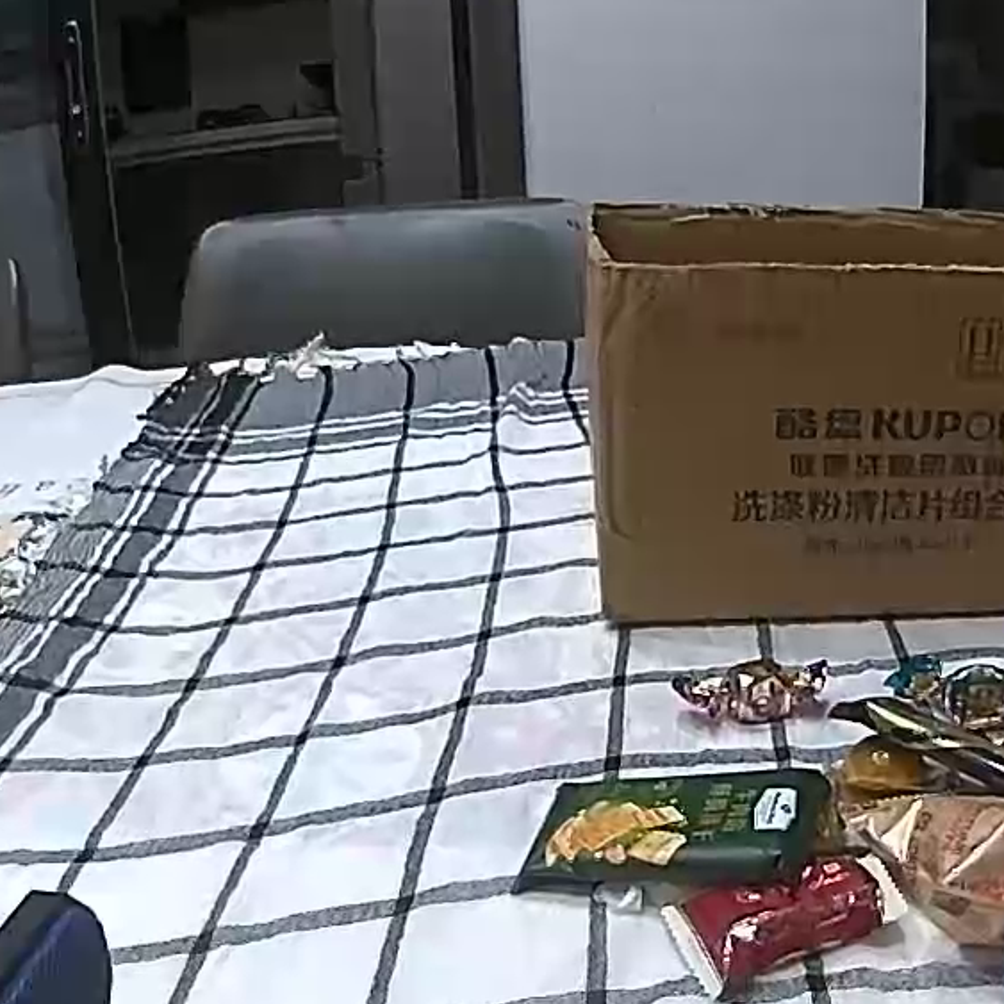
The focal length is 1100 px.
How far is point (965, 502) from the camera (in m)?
0.42
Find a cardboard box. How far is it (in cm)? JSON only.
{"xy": [887, 412], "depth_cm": 40.7}
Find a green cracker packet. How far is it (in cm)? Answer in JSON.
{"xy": [698, 822], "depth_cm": 31.4}
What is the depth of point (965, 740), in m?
0.33
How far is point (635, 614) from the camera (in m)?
0.45
